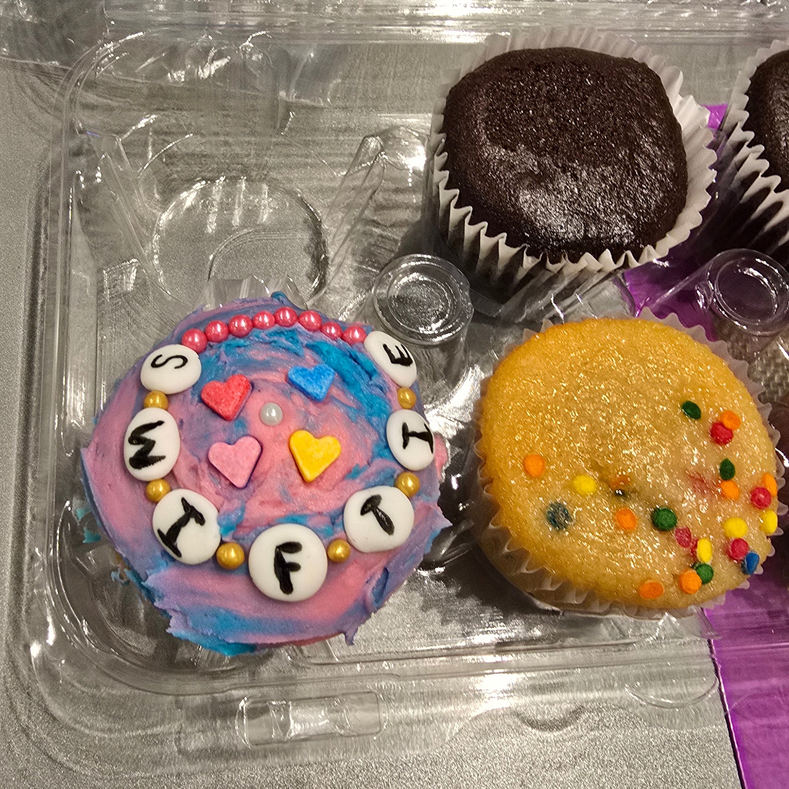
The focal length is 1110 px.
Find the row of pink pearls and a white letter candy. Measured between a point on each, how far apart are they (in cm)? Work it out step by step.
Row of pink pearls: at (267, 322), depth ≈ 24.0 cm
White letter candy: at (288, 562), depth ≈ 21.9 cm
Difference in the image plane ≈ 4.9 cm
Depth difference = 24.0 - 21.9 = 2.1 cm
Total distance = √(difference in the image plane² + depth difference²) = √(4.9² + 2.1²) = 5.3 cm
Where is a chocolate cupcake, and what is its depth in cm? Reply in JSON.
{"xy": [567, 158], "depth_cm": 28.1}
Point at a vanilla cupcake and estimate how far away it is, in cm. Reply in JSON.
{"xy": [624, 468], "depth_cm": 25.5}
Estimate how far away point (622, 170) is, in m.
0.283
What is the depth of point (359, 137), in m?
0.328
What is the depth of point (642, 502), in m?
0.255
